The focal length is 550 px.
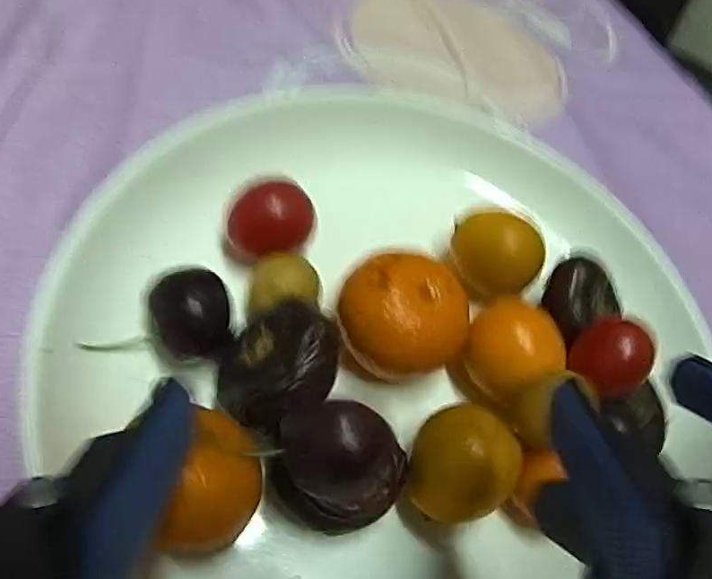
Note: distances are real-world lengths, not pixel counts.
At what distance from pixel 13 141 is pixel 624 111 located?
1.245ft

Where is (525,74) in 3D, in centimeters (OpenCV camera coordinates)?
(11.4, -14.3, 33.7)

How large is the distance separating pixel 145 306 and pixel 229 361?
4.6cm

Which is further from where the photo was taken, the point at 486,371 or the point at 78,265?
the point at 486,371

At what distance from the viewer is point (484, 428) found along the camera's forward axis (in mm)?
156

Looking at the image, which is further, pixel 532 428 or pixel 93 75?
pixel 93 75

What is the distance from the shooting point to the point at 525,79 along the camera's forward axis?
1.091 feet

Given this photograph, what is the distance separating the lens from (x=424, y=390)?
196 mm

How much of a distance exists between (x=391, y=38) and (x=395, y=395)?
237 millimetres

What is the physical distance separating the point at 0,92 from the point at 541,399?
27.2 centimetres

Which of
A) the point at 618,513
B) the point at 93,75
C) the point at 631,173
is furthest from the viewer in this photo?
the point at 631,173

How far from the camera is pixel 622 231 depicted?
23.5 cm

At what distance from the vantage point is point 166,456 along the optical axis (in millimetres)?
98

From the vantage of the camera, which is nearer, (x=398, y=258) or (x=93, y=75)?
(x=398, y=258)

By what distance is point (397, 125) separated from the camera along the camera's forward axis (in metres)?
0.237

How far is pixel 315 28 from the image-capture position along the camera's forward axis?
313mm

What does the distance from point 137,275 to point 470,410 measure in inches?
4.57

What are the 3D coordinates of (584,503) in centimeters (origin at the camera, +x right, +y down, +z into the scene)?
(4.1, 4.0, 9.0)

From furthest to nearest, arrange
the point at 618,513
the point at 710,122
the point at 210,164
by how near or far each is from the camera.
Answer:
the point at 710,122
the point at 210,164
the point at 618,513

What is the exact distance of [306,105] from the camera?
22.1 centimetres

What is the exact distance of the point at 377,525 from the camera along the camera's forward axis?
0.167m

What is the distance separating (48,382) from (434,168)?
0.182 meters

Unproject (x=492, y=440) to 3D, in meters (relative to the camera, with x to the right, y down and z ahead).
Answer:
(0.040, 0.045, 0.155)
